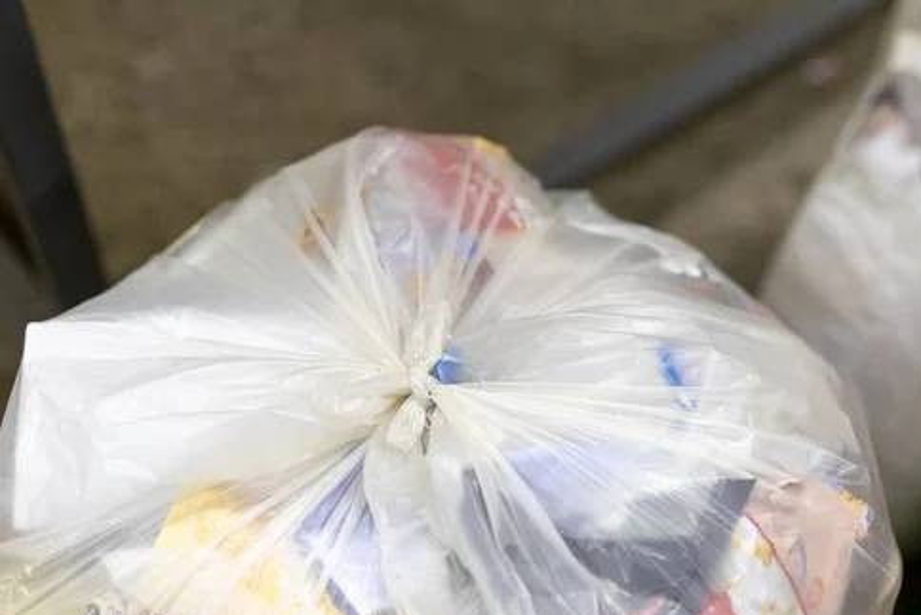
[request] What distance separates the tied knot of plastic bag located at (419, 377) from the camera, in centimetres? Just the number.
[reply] 88.9
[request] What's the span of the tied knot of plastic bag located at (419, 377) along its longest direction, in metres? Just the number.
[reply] 0.075
